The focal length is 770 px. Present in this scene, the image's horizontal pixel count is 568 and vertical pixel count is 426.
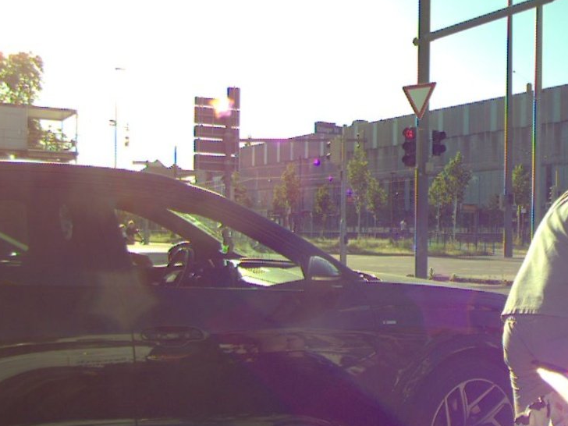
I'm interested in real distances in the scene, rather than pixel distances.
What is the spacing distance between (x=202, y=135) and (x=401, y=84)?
721 inches

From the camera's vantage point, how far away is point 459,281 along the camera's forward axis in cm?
459

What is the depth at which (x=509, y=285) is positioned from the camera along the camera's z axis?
8.24ft

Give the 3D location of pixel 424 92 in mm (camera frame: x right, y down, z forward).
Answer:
(3004, -2447, 15973)

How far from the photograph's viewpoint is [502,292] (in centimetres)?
255

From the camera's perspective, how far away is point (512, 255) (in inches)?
97.6

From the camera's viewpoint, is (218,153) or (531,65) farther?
(218,153)

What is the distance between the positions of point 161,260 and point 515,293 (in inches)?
107

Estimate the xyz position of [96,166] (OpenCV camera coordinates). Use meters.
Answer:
(-0.90, -0.22, 3.91)

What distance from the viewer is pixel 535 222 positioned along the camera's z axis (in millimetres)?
2564

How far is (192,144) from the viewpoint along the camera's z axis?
33329mm

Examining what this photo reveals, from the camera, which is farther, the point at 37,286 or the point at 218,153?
the point at 218,153

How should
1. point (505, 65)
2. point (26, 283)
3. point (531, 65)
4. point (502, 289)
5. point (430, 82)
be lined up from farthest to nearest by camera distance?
point (505, 65)
point (531, 65)
point (430, 82)
point (26, 283)
point (502, 289)

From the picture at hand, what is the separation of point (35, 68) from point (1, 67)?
2.61m

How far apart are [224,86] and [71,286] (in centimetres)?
3134

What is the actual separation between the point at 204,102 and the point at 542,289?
3177 centimetres

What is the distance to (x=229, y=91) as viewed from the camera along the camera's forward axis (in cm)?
3394

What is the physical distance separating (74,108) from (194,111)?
62.0 feet

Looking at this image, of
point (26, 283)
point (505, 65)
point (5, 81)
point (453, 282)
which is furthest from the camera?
point (5, 81)

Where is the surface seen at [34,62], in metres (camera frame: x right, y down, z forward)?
(-21.22, -12.54, 70.28)

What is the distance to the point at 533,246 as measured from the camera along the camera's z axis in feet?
8.29

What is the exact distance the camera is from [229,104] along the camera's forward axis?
33941 mm

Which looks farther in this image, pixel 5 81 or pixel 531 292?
pixel 5 81
